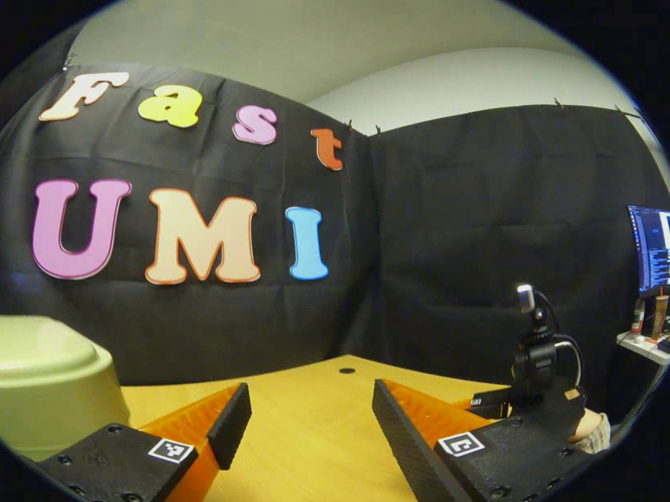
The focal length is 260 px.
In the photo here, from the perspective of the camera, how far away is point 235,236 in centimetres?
70.0

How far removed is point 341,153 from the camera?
1123mm

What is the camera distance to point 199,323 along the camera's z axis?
0.579m

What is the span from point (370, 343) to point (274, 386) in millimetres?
518

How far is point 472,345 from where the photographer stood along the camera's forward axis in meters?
0.759

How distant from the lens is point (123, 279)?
0.461 metres

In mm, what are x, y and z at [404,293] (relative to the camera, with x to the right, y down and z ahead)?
(271, 184, 966)

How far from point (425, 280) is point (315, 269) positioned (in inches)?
16.29

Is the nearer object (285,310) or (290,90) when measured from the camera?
(285,310)

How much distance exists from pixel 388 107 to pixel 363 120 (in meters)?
0.205

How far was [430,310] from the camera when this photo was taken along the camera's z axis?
34.79 inches

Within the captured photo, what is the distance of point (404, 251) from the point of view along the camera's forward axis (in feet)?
3.287

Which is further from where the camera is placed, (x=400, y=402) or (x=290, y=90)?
(x=290, y=90)

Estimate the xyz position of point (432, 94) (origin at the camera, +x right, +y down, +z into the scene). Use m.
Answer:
(0.625, -1.099, 1.233)

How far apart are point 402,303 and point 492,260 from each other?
0.391m

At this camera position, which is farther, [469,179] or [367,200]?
[367,200]

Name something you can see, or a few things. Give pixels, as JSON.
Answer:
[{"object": "monitor", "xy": [656, 246]}, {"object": "pale green bin", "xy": [33, 379]}]

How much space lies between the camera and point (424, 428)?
0.079 metres
